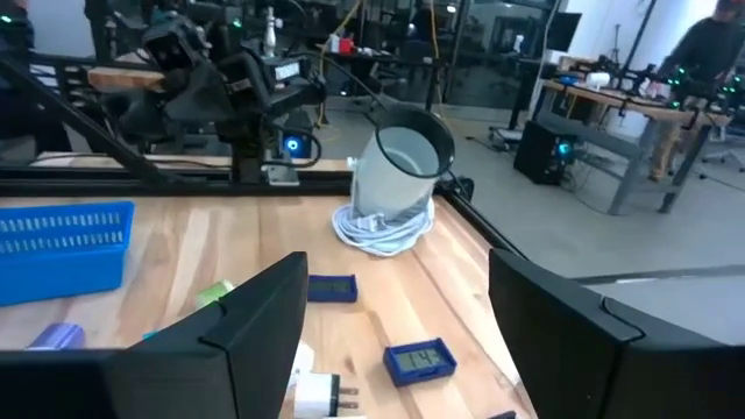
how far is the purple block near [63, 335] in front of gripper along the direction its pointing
about 0.157 m
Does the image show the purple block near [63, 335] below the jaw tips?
yes
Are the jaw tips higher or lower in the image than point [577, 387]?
higher
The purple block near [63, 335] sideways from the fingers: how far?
left 0.264 m
